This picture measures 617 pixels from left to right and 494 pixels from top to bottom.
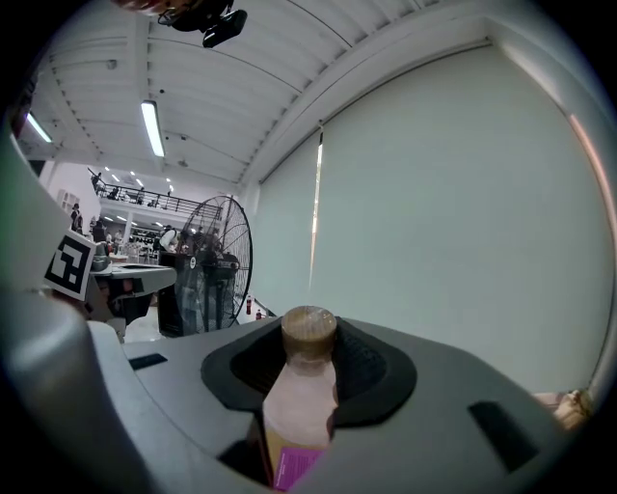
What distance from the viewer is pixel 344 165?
3.310 ft

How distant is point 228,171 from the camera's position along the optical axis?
2.807m

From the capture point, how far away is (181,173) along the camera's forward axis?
99.66 inches

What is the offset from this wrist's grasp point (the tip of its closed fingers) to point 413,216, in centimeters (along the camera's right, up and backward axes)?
(49.8, 19.1, -49.8)

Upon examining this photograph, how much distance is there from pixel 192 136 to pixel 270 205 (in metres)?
1.878

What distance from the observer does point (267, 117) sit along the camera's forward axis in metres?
1.549

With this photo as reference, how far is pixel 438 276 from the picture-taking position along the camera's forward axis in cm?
48.4

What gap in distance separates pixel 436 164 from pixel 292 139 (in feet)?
5.645

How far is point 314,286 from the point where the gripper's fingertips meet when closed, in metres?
0.997

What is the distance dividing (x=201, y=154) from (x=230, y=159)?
59.6cm

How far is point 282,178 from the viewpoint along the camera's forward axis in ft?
6.160

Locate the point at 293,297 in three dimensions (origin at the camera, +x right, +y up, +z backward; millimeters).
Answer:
(-149, -470, -1261)

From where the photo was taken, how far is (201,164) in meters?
2.458

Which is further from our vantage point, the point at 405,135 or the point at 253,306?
the point at 253,306

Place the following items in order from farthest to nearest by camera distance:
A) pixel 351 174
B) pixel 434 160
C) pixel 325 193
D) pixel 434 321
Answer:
1. pixel 325 193
2. pixel 351 174
3. pixel 434 160
4. pixel 434 321

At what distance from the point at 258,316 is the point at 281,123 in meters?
2.382

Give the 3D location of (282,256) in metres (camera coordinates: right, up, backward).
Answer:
(-0.287, -0.114, -1.521)

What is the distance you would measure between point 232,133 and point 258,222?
151.7 centimetres

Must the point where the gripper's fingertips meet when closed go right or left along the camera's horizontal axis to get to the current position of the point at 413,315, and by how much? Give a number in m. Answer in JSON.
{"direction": "right", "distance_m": 0.464}

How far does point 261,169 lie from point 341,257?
2.310 meters

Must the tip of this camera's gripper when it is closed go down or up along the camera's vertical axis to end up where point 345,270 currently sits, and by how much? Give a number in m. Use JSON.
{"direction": "down", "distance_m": 0.102}

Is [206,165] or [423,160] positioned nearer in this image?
[423,160]

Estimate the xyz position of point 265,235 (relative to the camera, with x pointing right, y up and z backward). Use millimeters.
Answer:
(-630, 135, -2009)

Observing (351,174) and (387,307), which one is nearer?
(387,307)

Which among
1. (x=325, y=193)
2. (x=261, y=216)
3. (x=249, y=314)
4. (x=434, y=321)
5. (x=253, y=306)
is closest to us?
(x=434, y=321)

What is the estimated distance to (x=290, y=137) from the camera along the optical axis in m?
1.635

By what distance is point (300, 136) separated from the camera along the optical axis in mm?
1578
